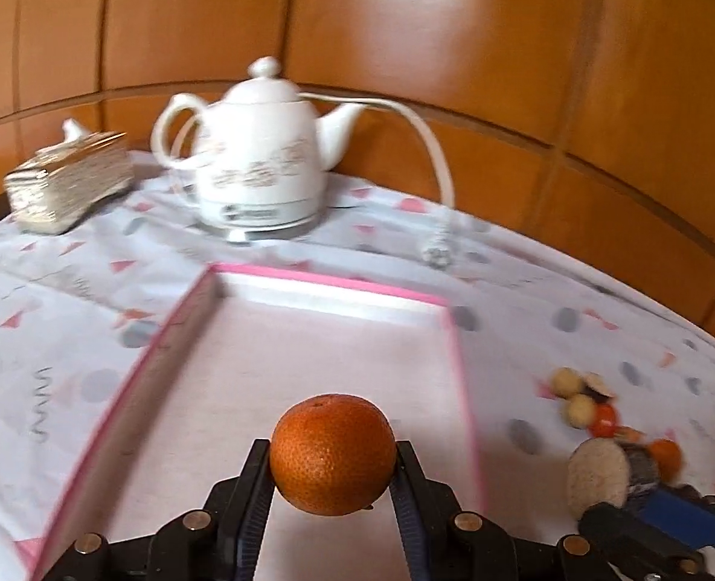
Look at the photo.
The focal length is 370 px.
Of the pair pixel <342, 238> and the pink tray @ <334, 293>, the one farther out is pixel <342, 238>.
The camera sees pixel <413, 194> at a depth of 49.6 centimetres.
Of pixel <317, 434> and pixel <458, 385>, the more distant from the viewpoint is pixel <458, 385>.
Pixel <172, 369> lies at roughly 21.2 centimetres from the camera.
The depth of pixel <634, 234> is 42.4 centimetres.
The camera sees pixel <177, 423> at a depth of 17.9 centimetres.
